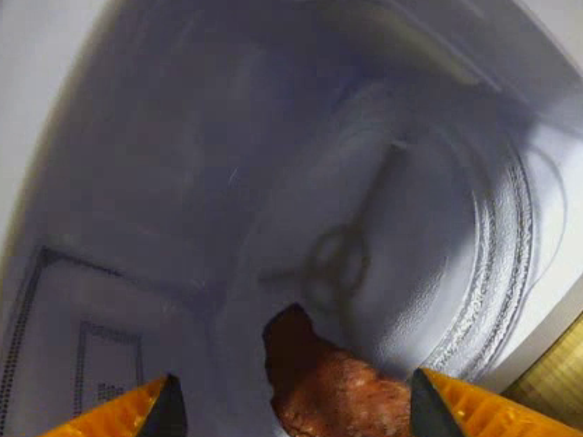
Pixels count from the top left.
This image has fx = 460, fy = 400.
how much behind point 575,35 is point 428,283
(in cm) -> 11.4 cm
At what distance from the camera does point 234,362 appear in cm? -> 30.8 cm
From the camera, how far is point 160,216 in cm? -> 31.1 cm
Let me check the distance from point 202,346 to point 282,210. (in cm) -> 13.3 cm
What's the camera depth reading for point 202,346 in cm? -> 33.2 cm
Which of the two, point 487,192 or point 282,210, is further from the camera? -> point 282,210
